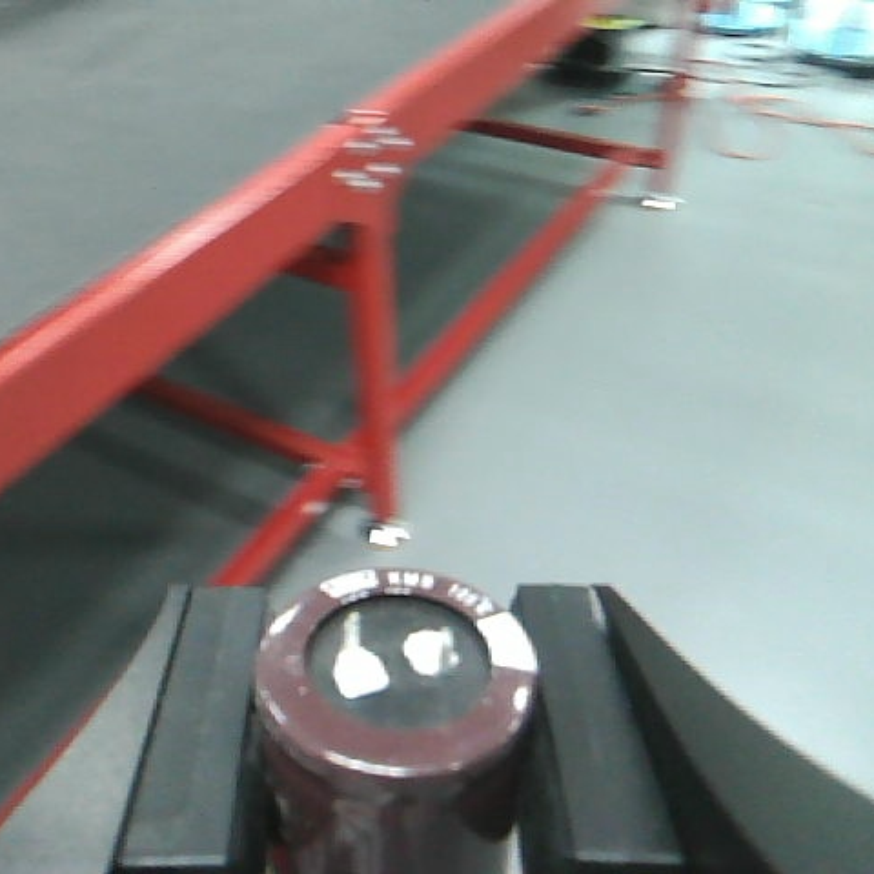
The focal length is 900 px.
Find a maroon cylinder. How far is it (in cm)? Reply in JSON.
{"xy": [396, 674], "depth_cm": 10.1}
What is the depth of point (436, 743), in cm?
9.5
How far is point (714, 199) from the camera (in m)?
2.371
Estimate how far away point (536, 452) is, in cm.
169.0
